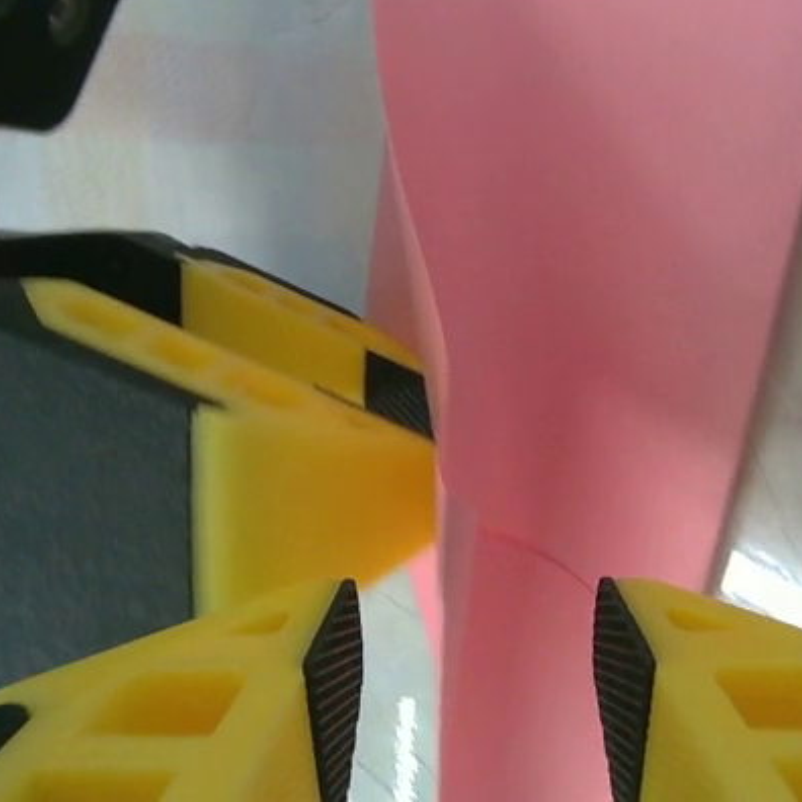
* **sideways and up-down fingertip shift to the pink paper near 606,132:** 2.0 centimetres right, 4.4 centimetres up
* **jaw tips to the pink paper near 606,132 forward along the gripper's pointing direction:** 5.3 centimetres
